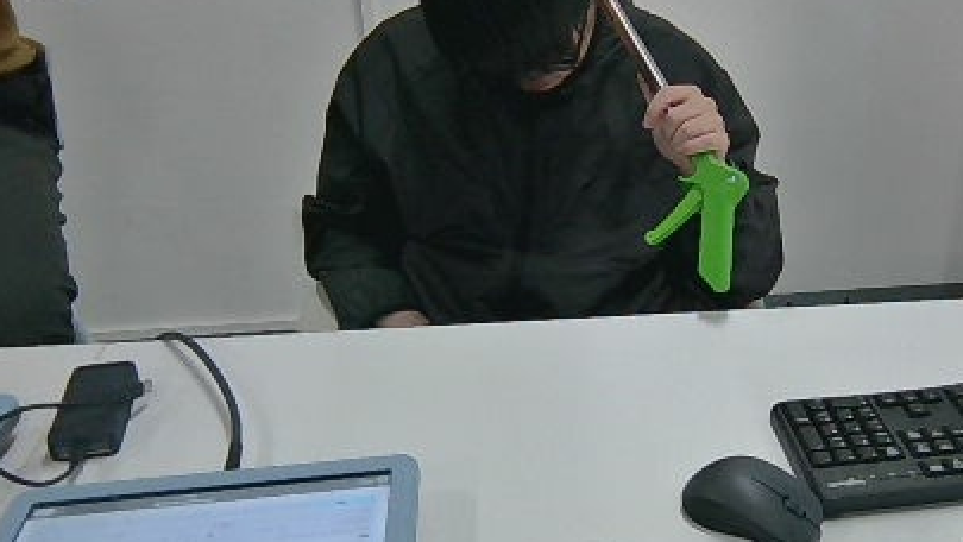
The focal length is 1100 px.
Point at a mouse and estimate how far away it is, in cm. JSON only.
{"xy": [743, 495], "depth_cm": 80.6}
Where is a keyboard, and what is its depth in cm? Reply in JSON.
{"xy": [916, 445], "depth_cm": 87.9}
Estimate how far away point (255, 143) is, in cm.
222.0
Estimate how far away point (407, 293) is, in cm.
133.6
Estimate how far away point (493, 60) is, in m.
1.21
